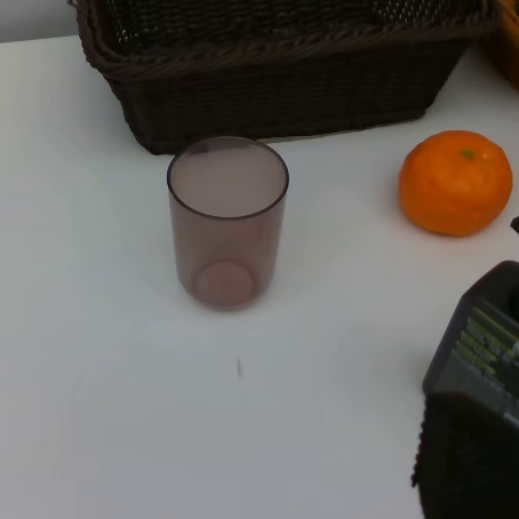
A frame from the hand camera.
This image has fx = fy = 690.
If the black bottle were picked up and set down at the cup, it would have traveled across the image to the left.
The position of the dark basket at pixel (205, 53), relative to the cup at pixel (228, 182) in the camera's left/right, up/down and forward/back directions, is 1.3 cm to the left, 9.0 cm up and 3.8 cm forward.
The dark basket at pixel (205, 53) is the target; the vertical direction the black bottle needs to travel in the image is up.
